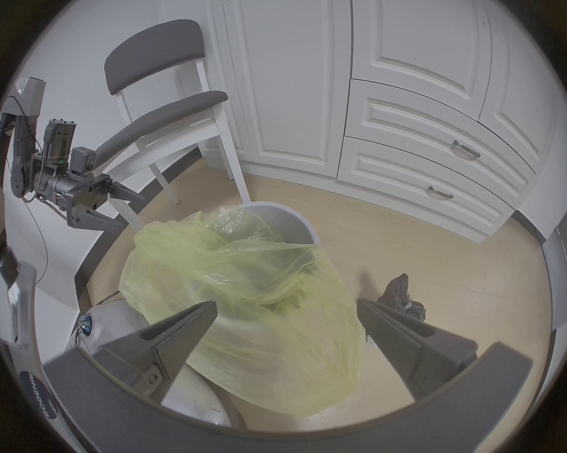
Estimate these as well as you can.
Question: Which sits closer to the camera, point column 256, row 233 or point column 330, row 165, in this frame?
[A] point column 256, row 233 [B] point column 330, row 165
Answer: A

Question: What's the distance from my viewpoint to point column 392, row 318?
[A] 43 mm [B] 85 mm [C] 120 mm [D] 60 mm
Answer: D

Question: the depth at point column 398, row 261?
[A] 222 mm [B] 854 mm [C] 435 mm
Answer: C

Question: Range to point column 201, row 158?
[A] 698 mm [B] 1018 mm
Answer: B

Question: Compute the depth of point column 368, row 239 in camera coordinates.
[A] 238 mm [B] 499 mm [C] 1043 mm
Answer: B

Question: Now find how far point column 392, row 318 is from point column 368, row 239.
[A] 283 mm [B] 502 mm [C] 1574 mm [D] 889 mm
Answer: B

